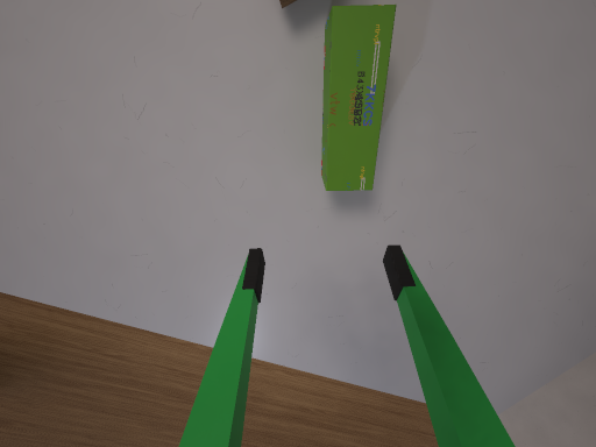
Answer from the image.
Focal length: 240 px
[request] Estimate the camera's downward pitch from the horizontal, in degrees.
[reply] 62°
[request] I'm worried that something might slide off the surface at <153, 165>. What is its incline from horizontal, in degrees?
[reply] 0°
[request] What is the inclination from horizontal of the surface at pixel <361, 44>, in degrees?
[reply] 0°
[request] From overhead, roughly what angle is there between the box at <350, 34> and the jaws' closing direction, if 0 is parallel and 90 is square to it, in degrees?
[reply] 89°
